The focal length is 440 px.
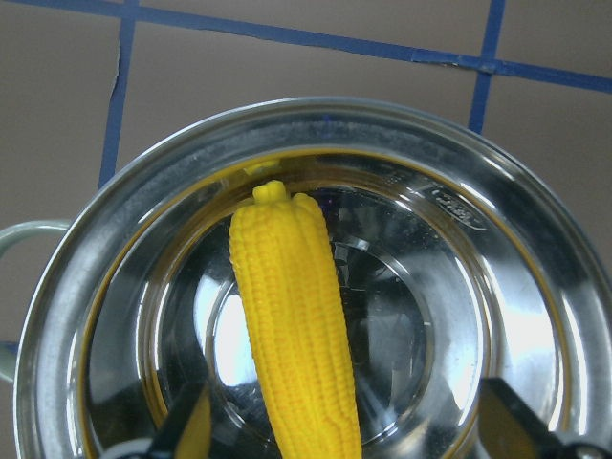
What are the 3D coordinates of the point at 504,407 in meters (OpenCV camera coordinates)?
(0.055, 0.050, 0.125)

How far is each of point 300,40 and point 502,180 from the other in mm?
186

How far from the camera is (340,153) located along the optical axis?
17.5 cm

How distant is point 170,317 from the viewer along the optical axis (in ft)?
0.817

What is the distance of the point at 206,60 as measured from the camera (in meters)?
0.298

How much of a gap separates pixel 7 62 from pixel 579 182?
396 millimetres

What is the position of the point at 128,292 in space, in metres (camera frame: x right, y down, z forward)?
(-0.084, 0.029, 0.207)

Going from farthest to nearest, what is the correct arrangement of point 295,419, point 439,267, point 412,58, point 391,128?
point 412,58, point 439,267, point 295,419, point 391,128

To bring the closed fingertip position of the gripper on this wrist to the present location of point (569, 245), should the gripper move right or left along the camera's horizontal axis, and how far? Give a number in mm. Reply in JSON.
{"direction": "right", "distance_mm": 86}

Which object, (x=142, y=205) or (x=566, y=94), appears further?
(x=566, y=94)

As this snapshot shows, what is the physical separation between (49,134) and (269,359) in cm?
22.5

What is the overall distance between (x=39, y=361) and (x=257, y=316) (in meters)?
0.088

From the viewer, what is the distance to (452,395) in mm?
247

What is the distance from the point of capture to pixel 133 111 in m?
0.300

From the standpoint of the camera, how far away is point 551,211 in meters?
0.164

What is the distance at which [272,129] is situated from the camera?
0.169 metres

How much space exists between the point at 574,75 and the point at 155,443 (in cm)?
32.5

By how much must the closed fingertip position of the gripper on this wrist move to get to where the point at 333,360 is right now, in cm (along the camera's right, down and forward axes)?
(0.0, 0.2, 4.4)

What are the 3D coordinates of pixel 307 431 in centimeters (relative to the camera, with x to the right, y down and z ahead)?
(0.0, 9.2, 20.4)

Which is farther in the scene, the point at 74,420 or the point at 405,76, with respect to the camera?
the point at 405,76

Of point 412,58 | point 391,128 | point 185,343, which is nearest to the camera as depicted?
point 391,128

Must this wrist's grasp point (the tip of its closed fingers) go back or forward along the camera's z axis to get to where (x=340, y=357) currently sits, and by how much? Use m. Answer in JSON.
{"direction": "forward", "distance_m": 0.047}

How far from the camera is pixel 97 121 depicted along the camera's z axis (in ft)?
0.987

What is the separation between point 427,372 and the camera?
257 mm

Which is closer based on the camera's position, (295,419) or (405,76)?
(295,419)

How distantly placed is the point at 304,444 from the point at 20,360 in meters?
0.125

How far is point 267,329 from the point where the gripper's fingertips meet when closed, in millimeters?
51
